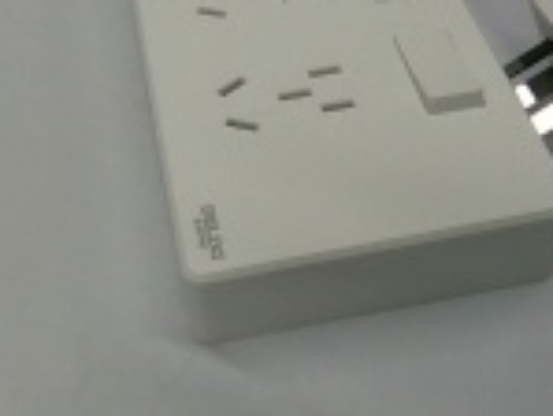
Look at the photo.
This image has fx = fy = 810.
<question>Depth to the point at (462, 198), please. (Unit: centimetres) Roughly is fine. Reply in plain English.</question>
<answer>Along the camera's viewing axis, the point at (462, 198) is 18 centimetres out.</answer>
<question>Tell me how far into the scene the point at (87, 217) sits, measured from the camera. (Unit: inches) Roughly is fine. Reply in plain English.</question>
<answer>The point at (87, 217) sits 8 inches from the camera.</answer>
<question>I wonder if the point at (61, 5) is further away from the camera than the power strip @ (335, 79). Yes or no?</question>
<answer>Yes.</answer>
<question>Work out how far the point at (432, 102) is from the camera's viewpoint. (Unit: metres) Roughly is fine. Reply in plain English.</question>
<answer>Relative to the camera, the point at (432, 102) sits at a depth of 0.19 metres.</answer>
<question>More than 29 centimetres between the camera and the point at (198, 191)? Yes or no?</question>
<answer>No.</answer>
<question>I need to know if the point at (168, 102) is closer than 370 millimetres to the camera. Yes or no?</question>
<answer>Yes.</answer>
